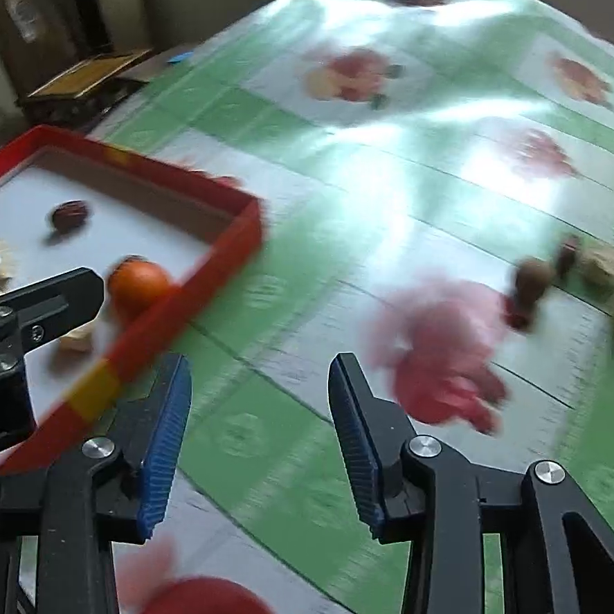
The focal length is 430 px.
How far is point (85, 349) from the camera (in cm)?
20.6
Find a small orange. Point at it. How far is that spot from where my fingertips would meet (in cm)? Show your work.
Where the fingertips would meet: pixel (256, 376), depth ≈ 12.9 cm
Small orange: pixel (139, 284), depth ≈ 19.6 cm
Ahead = object depth - fingertip depth = 19.6 - 12.9 = 6.7 cm
Right of the fingertips ≈ -5.4 cm
Down from the fingertips ≈ -2.5 cm
Distance = sqrt(ahead^2 + right^2 + down^2) = sqrt(6.7^2 + (-5.4)^2 + (-2.5)^2) = 9.0 cm
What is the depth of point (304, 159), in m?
0.314
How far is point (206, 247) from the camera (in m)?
0.256
